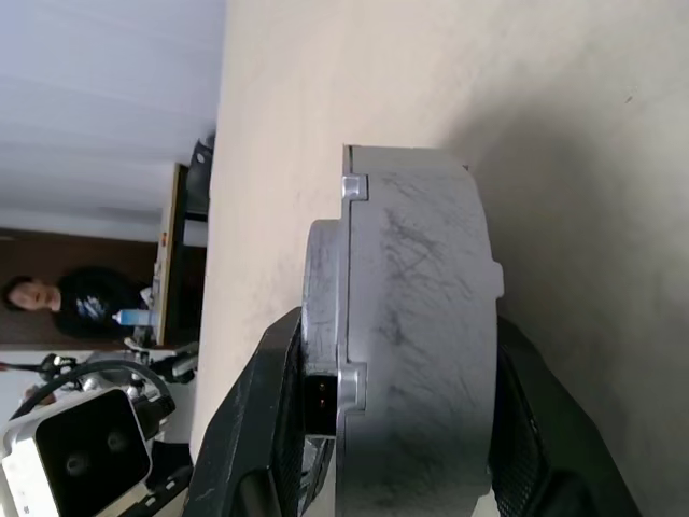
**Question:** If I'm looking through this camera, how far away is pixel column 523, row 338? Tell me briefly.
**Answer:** I'd estimate 7.6 centimeters.

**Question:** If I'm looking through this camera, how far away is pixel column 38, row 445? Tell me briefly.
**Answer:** I'd estimate 15.0 centimeters.

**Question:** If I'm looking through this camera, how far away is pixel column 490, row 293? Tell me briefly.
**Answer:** I'd estimate 6.7 centimeters.

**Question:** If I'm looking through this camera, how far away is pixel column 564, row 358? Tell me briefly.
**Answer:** I'd estimate 9.1 centimeters.

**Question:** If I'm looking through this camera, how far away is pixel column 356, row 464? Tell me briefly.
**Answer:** I'd estimate 6.6 centimeters.

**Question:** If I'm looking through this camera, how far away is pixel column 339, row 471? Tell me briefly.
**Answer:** I'd estimate 6.6 centimeters.

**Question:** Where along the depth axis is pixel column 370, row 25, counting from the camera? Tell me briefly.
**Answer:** 19.5 centimeters.

